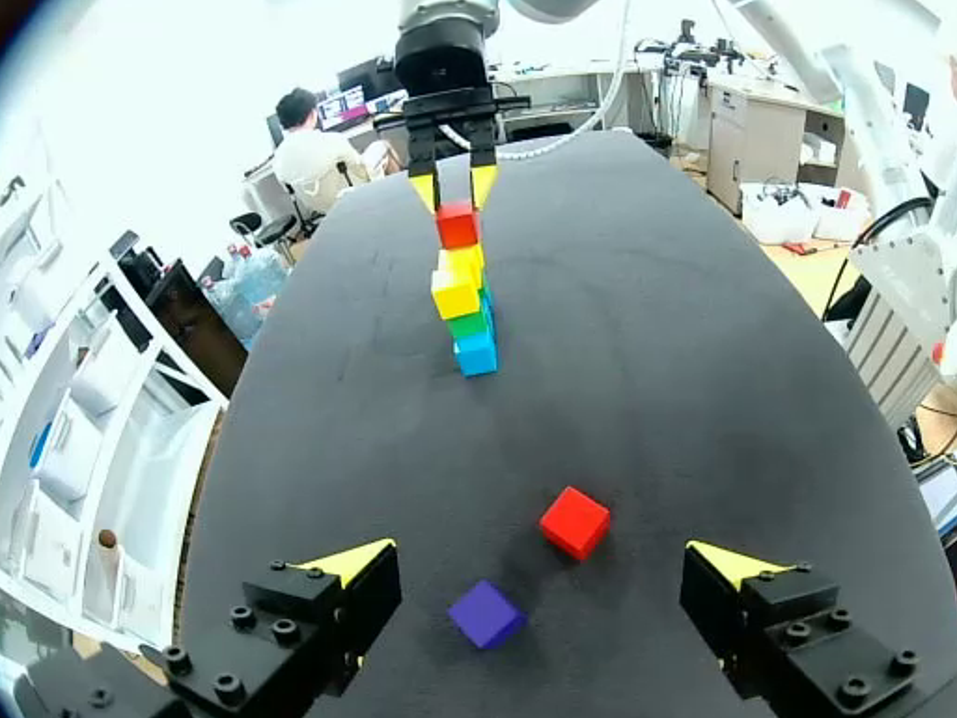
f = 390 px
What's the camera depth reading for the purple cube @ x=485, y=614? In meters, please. Around 0.196 metres.
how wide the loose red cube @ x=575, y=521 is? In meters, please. Around 0.037 metres.
